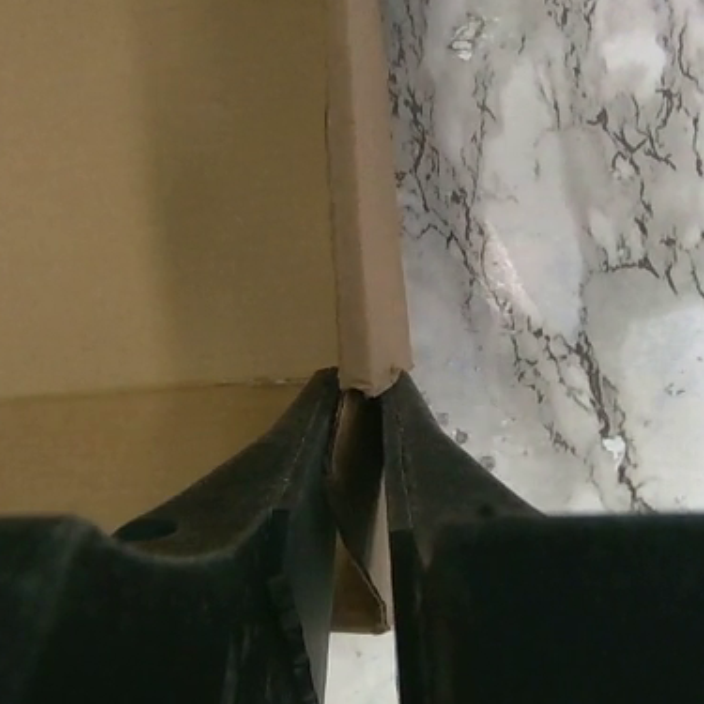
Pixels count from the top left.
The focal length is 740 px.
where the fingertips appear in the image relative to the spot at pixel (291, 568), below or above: above
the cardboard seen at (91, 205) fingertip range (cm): 10.0
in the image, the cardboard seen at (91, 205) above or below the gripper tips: above
